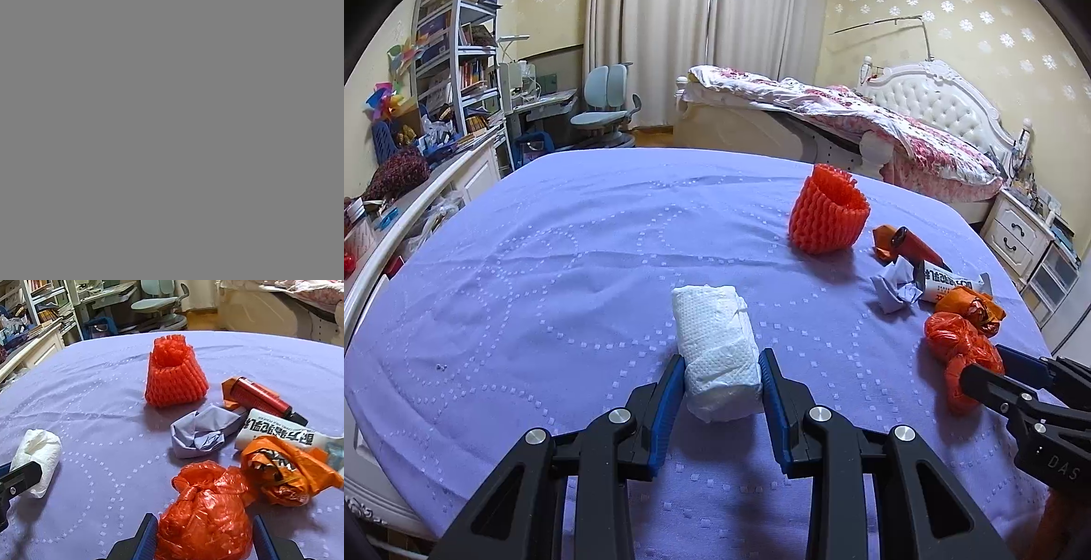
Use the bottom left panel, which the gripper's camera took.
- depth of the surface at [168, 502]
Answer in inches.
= 6.4
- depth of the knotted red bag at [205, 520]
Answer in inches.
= 4.2
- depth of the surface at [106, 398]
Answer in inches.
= 11.7
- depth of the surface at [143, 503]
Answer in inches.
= 6.5
